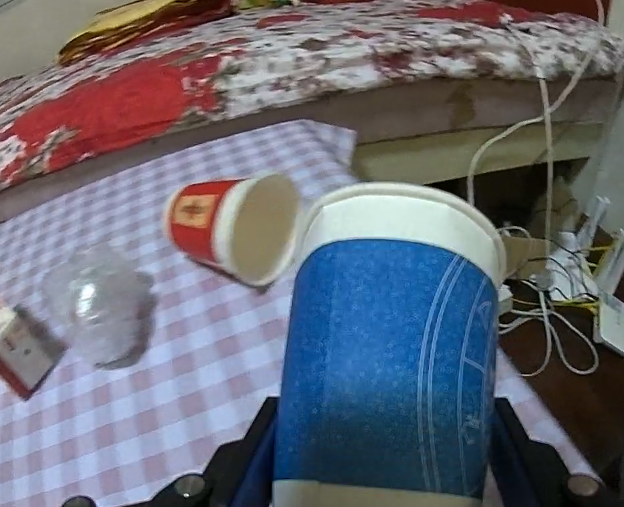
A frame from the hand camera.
| the spot at pixel (604, 447) vs the spot at pixel (505, 8) closest | The spot at pixel (604, 447) |
| viewer distance to the spot at pixel (594, 62) | 22.4 inches |
| the spot at pixel (281, 41) depth estimate | 20.8 inches |
